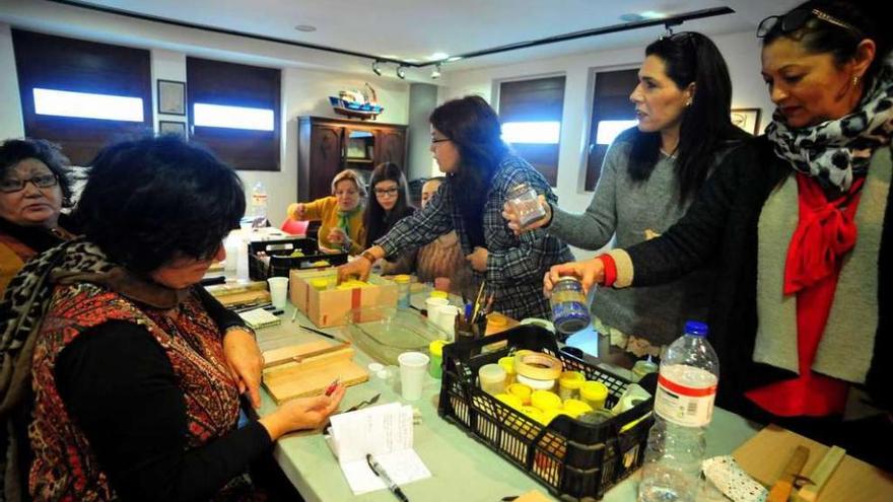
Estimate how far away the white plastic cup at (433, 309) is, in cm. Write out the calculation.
Opposite edges: (434, 296), (434, 321)
Actual span ≈ 8.7 cm
Span in pixels = 321 - 296 = 25 px
Focal length ≈ 490 px
Depth = focal length · actual span / span in pixels = 490 · 8.7 / 25 = 170.5 cm
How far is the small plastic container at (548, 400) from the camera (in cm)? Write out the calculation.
Opposite edges: (530, 401), (562, 401)
Actual span ≈ 6.5 cm
Span in pixels = 562 - 530 = 32 px
Depth = focal length · actual span / span in pixels = 490 · 6.5 / 32 = 99.5 cm
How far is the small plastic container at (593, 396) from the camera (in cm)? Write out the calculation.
Opposite edges: (578, 393), (608, 393)
Actual span ≈ 6.3 cm
Span in pixels = 608 - 578 = 30 px
Depth = focal length · actual span / span in pixels = 490 · 6.3 / 30 = 102.9 cm
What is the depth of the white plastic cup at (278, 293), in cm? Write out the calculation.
Opposite edges: (278, 276), (278, 310)
Actual span ≈ 12.5 cm
Span in pixels = 310 - 276 = 34 px
Depth = focal length · actual span / span in pixels = 490 · 12.5 / 34 = 180.1 cm
